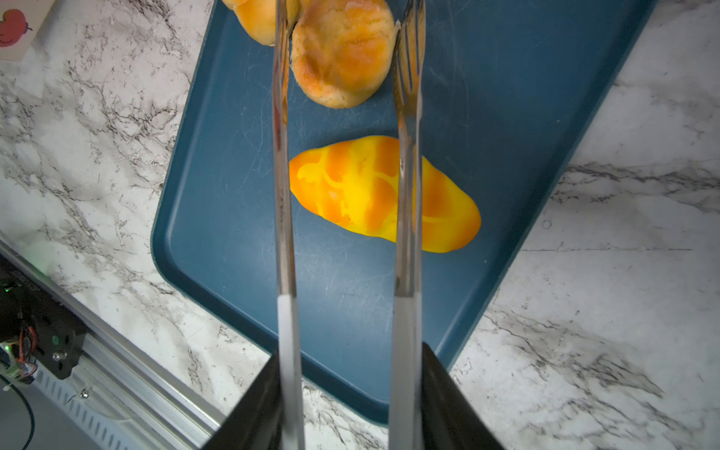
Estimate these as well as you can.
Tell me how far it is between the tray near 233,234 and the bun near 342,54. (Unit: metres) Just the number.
0.160
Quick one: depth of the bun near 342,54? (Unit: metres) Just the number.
0.148
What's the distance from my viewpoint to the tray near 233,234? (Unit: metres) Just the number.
0.221
